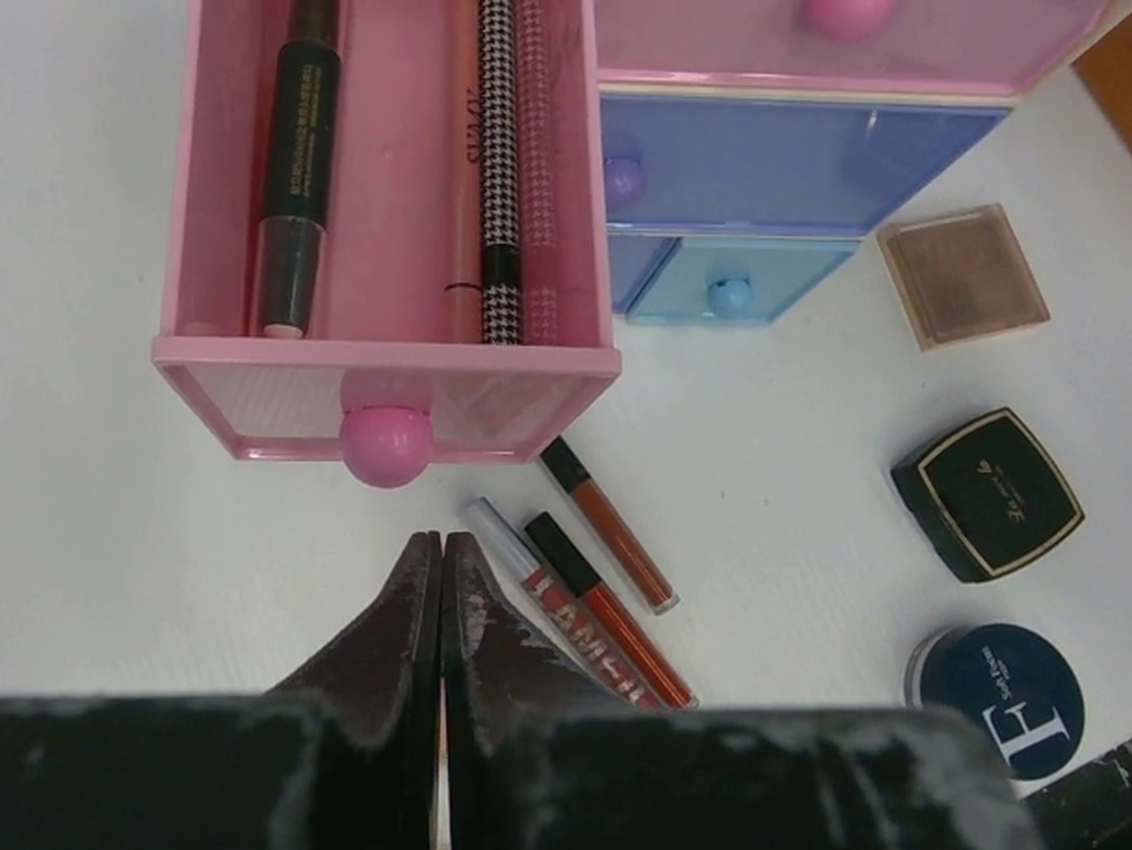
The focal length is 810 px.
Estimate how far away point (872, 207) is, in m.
0.296
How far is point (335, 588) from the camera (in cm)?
34.3
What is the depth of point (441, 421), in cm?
15.7
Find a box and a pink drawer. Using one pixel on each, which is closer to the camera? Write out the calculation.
Box: pixel (982, 484), depth ~ 36.3 cm
Pink drawer: pixel (385, 398), depth ~ 14.3 cm
Compare the depths: 14.3 < 36.3
Closer to the camera: pink drawer
